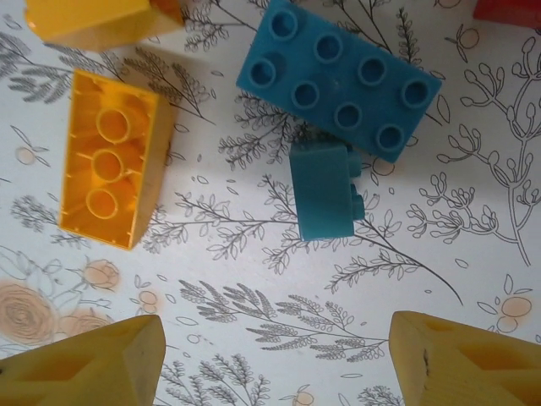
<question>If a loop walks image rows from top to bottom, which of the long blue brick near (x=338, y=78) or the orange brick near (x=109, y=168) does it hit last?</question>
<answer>The orange brick</answer>
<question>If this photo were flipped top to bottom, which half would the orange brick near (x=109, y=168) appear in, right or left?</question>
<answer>Left</answer>
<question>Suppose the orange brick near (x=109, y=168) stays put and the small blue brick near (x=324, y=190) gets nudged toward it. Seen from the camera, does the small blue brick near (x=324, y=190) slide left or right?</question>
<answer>Left</answer>
